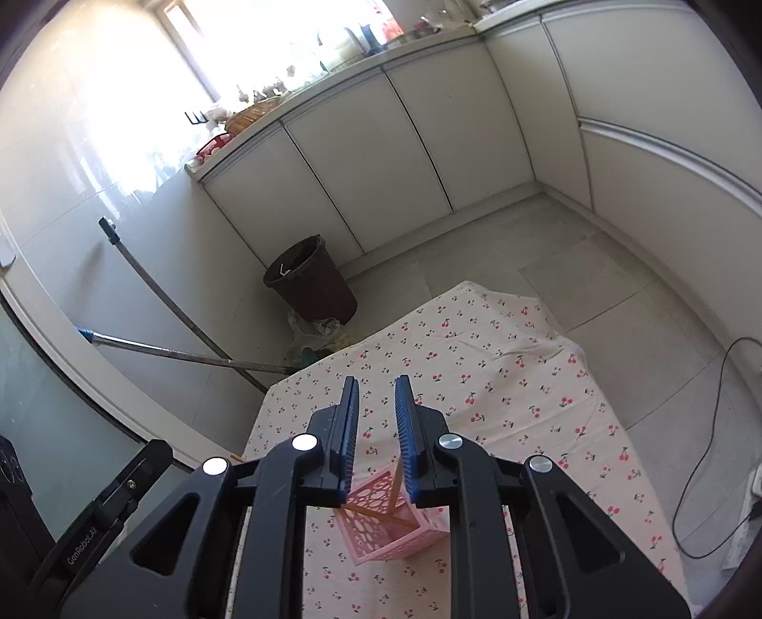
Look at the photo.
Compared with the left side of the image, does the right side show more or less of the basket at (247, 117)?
less
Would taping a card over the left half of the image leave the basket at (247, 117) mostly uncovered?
no
